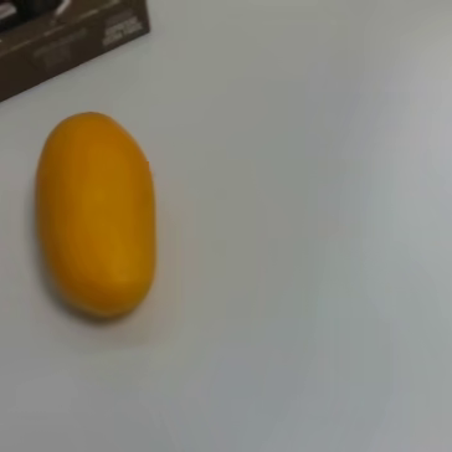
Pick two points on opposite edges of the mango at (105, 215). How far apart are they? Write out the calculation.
Physical span ≈ 5.9 cm
Edges: (36, 215), (154, 215)
Span in pixels = 154 - 36 = 118 px
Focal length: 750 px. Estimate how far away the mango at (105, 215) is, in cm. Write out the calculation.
Depth = focal length × physical span / span in pixels = 750 × 5.9 / 118 = 37.5 cm
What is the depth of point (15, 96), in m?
0.473
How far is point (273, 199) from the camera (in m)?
0.432
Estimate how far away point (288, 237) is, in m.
0.416
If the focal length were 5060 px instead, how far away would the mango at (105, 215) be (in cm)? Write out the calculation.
Depth = focal length × physical span / span in pixels = 5060 × 5.9 / 118 = 253.0 cm
